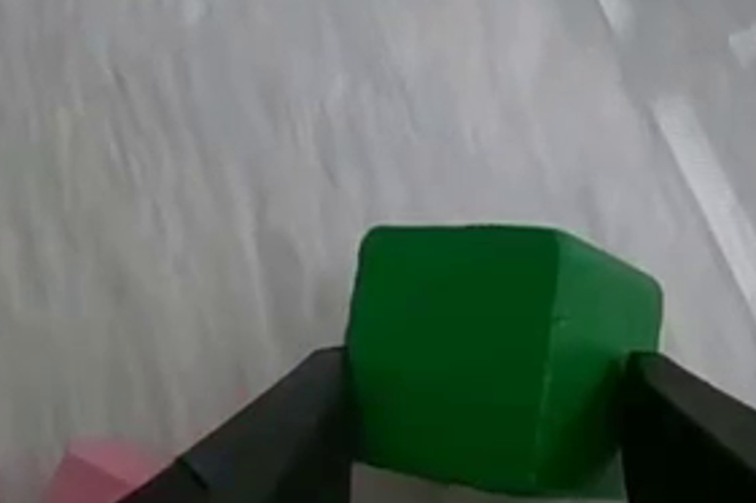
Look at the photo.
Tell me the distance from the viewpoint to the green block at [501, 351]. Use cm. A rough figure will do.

9

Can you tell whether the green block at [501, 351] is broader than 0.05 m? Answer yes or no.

No.

